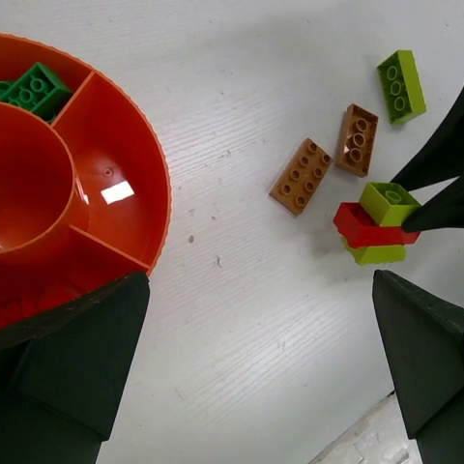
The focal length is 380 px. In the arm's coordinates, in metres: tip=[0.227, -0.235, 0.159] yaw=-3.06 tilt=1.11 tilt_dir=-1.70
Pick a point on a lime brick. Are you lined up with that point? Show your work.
Lime brick: pixel (389, 203)
Going straight down, the gripper lands at: (187, 292)
Offset right in the image: about 0.125 m
Offset up in the image: about 0.061 m
Image right, in the arm's axes = (cos(yaw), sin(yaw)) = (cos(-3.06), sin(-3.06)) = (-0.997, -0.082)
Image up, in the arm's axes = (-sin(yaw), cos(yaw)) = (0.082, -0.997)
Move = offset right * image right + offset up * image up = 0.125 * (-0.997, -0.082) + 0.061 * (0.082, -0.997) = (-0.120, -0.071) m
Goal = tip + move = (0.227, -0.235) + (-0.120, -0.071) = (0.107, -0.306) m
Length of the move = sqrt((-0.120)^2 + (-0.071)^2) = 0.139 m
Lined up (within 0.02 m)? 0.139 >= 0.02, so no
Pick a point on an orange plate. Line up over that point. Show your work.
Orange plate: pixel (30, 213)
Going straight down, the gripper lands at: (187, 292)
Offset right in the image: about -0.104 m
Offset up in the image: about 0.047 m
Image right, in the arm's axes = (cos(yaw), sin(yaw)) = (cos(-3.06), sin(-3.06)) = (-0.997, -0.082)
Image up, in the arm's axes = (-sin(yaw), cos(yaw)) = (0.082, -0.997)
Move = offset right * image right + offset up * image up = -0.104 * (-0.997, -0.082) + 0.047 * (0.082, -0.997) = (0.108, -0.038) m
Goal = tip + move = (0.227, -0.235) + (0.108, -0.038) = (0.335, -0.273) m
Length of the move = sqrt(0.108^2 + (-0.038)^2) = 0.114 m
Lined up before moving (within 0.02 m)? 0.114 >= 0.02, so no
